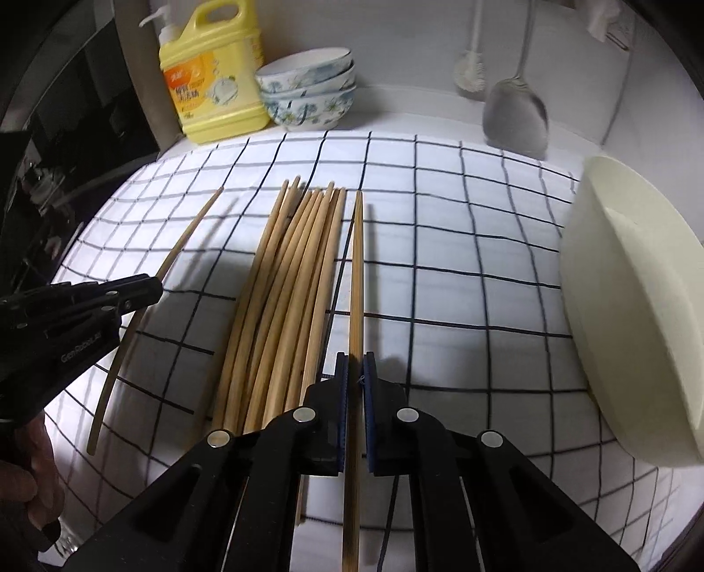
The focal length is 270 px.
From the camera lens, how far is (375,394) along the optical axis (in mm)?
88

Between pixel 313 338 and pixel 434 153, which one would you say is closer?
pixel 313 338

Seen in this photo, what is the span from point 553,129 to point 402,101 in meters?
0.249

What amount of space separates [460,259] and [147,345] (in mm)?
228

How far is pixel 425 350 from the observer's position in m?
0.144

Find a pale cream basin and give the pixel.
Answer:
[634,317]

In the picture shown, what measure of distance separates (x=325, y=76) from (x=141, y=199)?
258mm

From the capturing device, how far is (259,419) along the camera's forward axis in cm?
12.4

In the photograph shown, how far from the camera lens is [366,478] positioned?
110 mm

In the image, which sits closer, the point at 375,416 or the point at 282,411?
the point at 375,416

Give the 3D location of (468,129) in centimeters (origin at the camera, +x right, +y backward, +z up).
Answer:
(15.9, -29.4, 23.4)

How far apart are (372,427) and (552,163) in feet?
1.314

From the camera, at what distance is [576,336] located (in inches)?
5.10

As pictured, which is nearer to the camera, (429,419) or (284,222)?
(429,419)

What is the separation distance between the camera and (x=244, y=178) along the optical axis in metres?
0.234

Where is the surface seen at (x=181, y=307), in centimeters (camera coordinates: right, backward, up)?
(-12.1, -16.3, -0.5)

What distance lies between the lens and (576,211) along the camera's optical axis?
0.133 metres

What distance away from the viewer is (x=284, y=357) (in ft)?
0.453
